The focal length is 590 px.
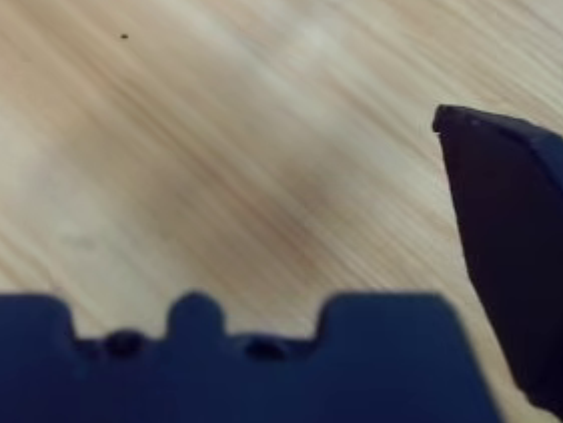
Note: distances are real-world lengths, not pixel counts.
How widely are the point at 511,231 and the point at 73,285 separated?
177 millimetres

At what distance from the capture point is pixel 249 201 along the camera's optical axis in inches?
9.61

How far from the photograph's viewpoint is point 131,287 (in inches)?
9.18

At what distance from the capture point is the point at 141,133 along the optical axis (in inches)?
9.58

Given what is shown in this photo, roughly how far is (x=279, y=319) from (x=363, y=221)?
0.052 metres

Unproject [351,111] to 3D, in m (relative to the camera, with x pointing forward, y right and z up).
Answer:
(0.256, 0.029, 0.042)

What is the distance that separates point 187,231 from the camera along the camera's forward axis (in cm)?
23.9

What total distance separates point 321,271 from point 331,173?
0.132 ft

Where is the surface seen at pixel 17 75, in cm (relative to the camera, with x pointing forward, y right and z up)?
(24.1, -11.4, 5.9)

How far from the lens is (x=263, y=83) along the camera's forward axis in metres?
0.253

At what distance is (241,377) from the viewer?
0.052 m

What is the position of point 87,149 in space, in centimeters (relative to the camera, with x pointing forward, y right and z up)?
(23.9, -8.1, 2.6)

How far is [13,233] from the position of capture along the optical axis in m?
0.230

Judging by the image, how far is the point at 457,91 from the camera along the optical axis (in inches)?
10.33

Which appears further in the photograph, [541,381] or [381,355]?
[541,381]

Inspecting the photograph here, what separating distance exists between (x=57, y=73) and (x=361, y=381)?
0.228m

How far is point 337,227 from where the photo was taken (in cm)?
24.7

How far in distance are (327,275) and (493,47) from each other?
123 mm

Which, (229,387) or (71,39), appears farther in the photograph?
(71,39)

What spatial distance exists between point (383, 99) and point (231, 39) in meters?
0.070

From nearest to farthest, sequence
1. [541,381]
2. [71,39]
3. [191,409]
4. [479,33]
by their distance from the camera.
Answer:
1. [191,409]
2. [541,381]
3. [71,39]
4. [479,33]

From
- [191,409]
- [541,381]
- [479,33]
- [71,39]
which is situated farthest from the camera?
[479,33]

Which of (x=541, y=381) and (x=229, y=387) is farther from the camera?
(x=541, y=381)
